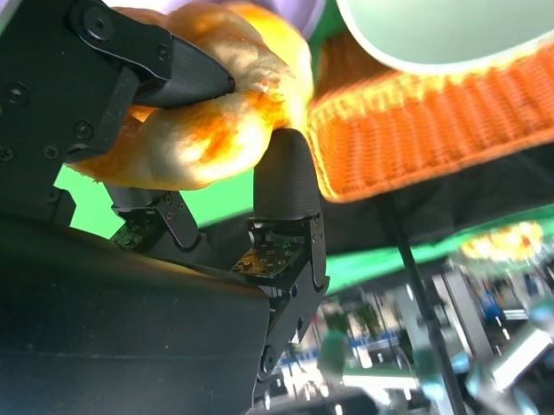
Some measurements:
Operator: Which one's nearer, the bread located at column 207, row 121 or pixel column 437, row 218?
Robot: The bread located at column 207, row 121
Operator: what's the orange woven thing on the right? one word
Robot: Basket
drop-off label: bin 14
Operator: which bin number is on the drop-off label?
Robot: The drop-off label says bin 14.
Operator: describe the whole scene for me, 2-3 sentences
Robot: A black multi-fingered gripper is holding a shiny golden-brown bread-like item. Next to it are an orange woven basket, a pale green round-rimmed item and part of a purple one, with bright green surfaces around them. The background is a blurry, brightly lit indoor space, and the view is tilted.
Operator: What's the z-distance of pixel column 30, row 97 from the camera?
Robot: 5.8 cm
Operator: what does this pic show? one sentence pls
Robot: A black robotic gripper grasps a golden-brown bread-like item beside an orange woven basket, with a blurred indoor space behind.
